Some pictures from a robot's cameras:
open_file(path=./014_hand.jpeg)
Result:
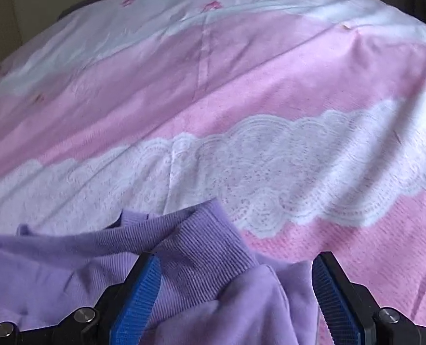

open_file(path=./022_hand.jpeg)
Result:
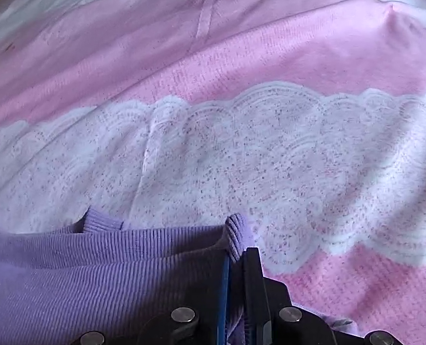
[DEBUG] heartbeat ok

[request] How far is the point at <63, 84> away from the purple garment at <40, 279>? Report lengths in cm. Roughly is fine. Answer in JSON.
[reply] {"estimate_cm": 20}
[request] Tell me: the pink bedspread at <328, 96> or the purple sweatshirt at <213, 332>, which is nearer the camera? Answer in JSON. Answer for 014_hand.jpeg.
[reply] {"estimate": "purple sweatshirt"}
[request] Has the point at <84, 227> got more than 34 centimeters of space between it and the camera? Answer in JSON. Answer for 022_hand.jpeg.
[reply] {"estimate": false}
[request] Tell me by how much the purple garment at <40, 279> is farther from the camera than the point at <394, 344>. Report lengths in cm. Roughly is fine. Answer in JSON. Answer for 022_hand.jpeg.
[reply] {"estimate_cm": 7}
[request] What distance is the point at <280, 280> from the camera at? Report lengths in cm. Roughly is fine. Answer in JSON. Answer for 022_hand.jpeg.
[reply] {"estimate_cm": 12}
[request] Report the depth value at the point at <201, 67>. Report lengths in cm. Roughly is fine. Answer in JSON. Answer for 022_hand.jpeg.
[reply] {"estimate_cm": 22}
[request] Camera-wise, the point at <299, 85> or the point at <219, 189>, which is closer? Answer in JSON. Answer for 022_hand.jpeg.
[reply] {"estimate": "point at <219, 189>"}
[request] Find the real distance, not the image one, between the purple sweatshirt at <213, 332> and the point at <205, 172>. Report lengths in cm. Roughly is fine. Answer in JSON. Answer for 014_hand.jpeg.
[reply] {"estimate_cm": 15}
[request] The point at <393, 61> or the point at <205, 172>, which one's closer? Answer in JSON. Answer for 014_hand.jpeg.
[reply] {"estimate": "point at <205, 172>"}
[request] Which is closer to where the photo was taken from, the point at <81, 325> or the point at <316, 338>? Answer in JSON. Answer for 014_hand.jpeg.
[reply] {"estimate": "point at <81, 325>"}
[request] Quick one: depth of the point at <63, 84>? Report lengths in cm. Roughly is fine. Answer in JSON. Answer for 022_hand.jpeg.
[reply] {"estimate_cm": 25}
